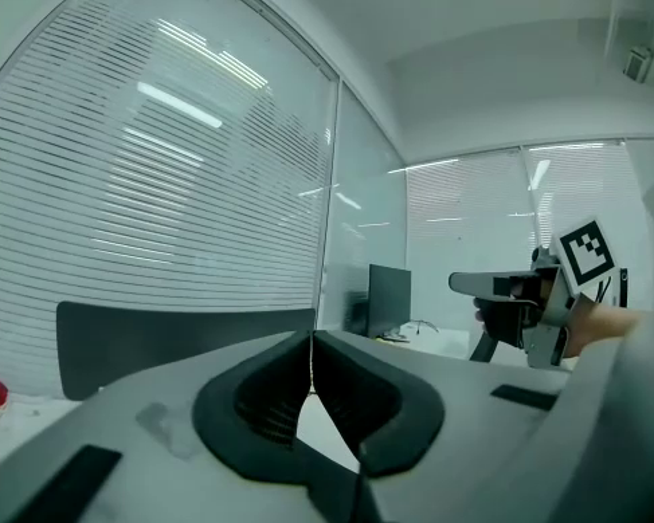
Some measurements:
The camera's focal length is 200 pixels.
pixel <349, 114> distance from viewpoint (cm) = 107
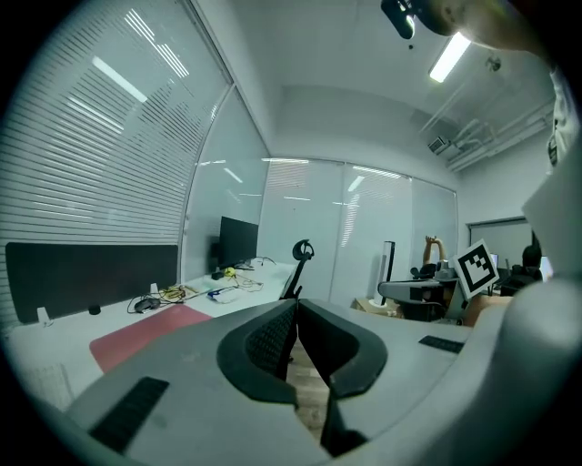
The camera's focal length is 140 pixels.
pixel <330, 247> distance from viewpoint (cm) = 184
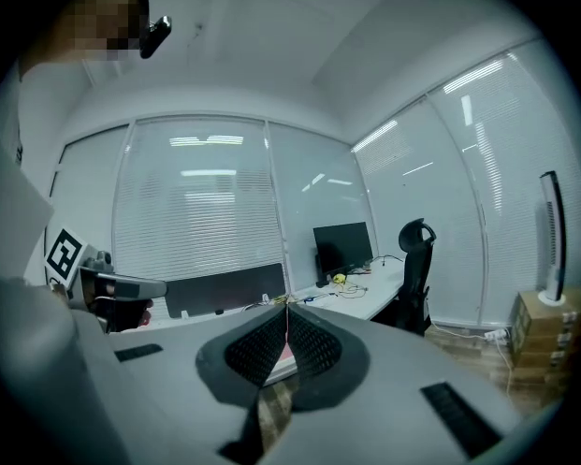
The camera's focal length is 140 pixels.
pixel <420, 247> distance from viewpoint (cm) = 60
